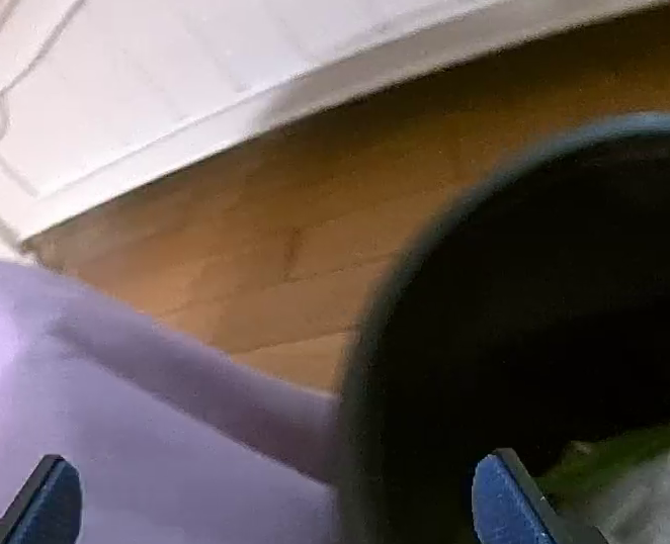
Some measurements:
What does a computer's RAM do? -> Temporarily holds data in use
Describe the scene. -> A dark, round container stands on the right with something green and something pale inside it. Smooth purple material lies at the lower left, and a wooden floor meets a white panelled surface behind. Two blue gripper tips show at the bottom edge.
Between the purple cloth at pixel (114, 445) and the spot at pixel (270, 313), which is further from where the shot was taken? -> The spot at pixel (270, 313) is further.
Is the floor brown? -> Yes, the floor is brown.
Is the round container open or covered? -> The round container is open at the top.
